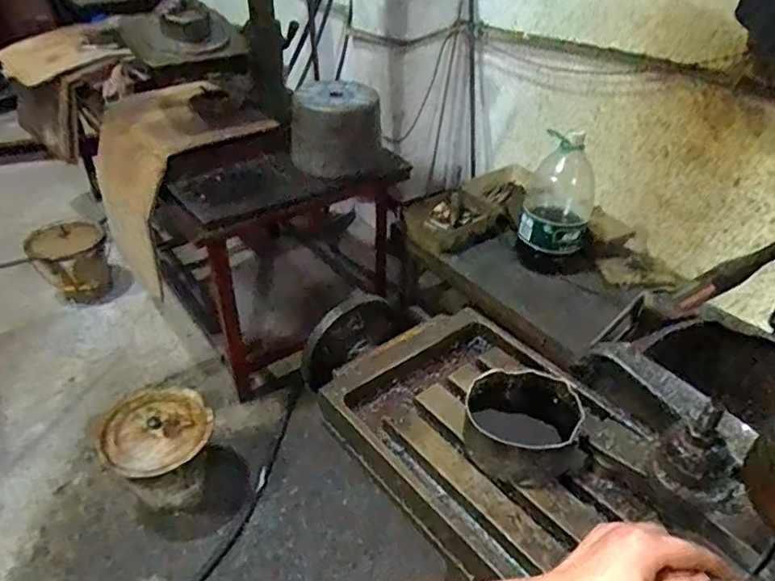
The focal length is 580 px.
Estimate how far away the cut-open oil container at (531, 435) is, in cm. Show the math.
Edge pixels: (463, 420), (583, 420)
Actual size ≈ 12.0 cm
Size in the image = 583 - 463 = 120 px
Distance = focal length * actual size / size in the image = 580 * 12.0 / 120 = 58.0 cm
